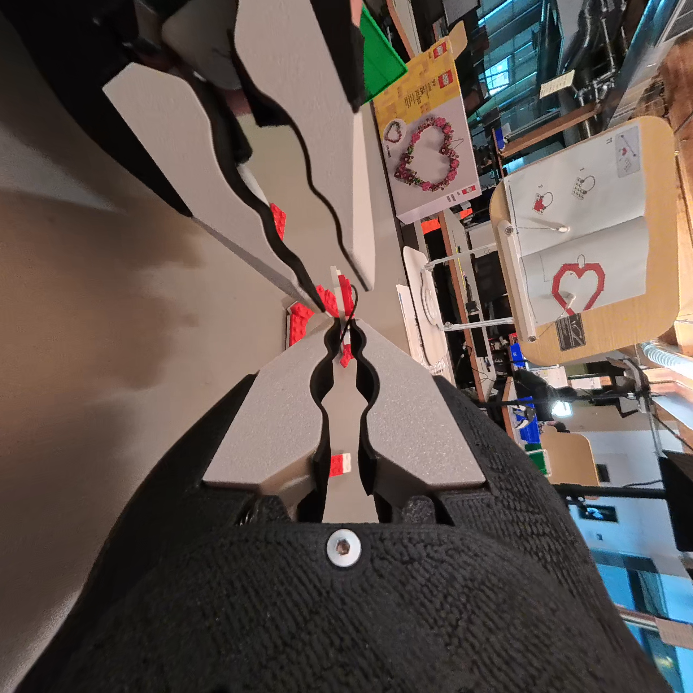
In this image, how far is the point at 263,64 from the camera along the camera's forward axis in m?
0.087

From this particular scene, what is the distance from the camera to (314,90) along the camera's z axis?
0.090m

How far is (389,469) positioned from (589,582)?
0.038 m

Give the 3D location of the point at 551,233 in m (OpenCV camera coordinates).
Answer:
(0.321, -0.176, 0.454)

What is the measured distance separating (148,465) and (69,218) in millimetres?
121

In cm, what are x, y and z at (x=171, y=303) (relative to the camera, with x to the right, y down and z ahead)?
(-9.9, -2.4, 16.4)

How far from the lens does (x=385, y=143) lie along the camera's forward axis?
52.3cm

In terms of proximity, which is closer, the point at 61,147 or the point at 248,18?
the point at 248,18

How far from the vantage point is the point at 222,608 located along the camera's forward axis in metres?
0.043

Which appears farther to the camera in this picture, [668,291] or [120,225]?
[668,291]

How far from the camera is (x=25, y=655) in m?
0.101

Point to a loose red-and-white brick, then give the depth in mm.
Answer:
[340,464], 252 mm

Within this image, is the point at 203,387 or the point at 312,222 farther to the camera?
the point at 312,222

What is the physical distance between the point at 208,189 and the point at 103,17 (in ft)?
0.155

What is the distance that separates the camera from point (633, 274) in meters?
0.457

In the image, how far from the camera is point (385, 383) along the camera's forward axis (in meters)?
0.093

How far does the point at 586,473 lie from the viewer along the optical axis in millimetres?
1545

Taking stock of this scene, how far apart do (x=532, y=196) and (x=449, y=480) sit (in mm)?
520
